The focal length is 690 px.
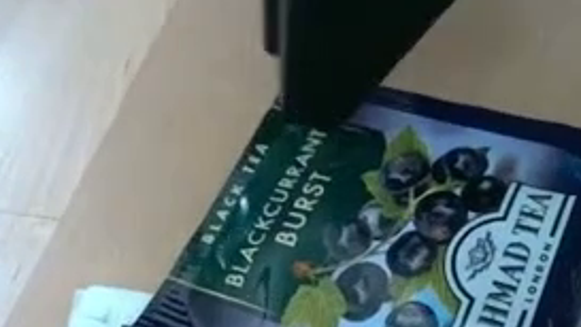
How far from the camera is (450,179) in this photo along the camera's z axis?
0.122 metres

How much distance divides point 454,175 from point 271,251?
0.036 meters

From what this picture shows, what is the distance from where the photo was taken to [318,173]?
0.437 ft

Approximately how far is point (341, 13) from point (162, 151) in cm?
6.0

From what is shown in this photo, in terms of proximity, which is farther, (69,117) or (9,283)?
(69,117)

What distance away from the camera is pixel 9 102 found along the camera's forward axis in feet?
0.607

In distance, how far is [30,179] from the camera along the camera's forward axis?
168mm

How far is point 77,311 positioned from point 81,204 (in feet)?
0.083

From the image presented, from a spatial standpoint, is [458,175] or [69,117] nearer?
[458,175]

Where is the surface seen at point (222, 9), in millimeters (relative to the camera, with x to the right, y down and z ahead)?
(-15, -36, 177)

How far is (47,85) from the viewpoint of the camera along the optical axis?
18.3 centimetres

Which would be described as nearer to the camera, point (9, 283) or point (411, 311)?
point (411, 311)

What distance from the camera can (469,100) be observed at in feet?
0.446

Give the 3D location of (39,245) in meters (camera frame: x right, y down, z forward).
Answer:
(-0.051, 0.018, 0.156)

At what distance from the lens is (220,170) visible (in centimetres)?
15.0

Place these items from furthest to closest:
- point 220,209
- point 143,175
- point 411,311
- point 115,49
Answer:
point 115,49, point 143,175, point 220,209, point 411,311

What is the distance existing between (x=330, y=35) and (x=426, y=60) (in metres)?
0.035

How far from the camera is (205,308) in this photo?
0.405 feet

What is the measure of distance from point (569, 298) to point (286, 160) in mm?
61

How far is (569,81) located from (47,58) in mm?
127

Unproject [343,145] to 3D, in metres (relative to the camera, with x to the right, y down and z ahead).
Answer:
(0.011, -0.003, 0.135)

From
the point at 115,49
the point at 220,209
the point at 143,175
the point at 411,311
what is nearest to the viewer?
the point at 411,311

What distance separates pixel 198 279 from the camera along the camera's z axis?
12.8 centimetres
